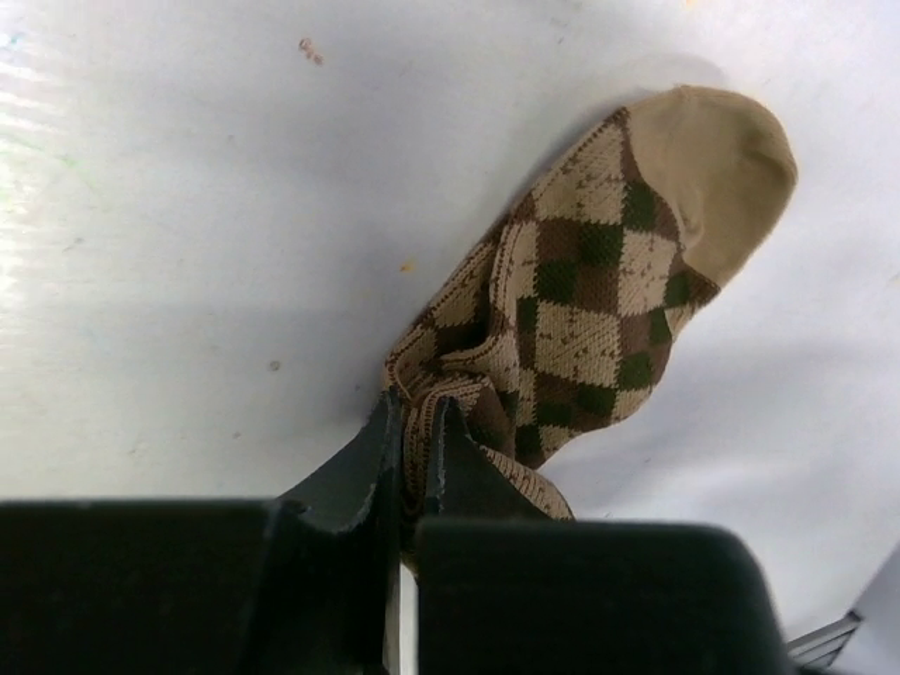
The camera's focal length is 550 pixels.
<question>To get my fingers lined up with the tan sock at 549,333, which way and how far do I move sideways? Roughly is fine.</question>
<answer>4 cm to the right</answer>
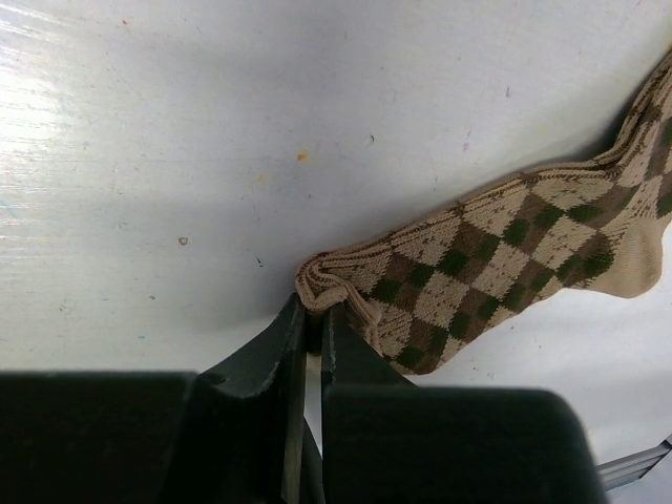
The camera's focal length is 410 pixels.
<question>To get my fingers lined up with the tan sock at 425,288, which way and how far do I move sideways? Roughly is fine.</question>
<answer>4 cm to the right</answer>
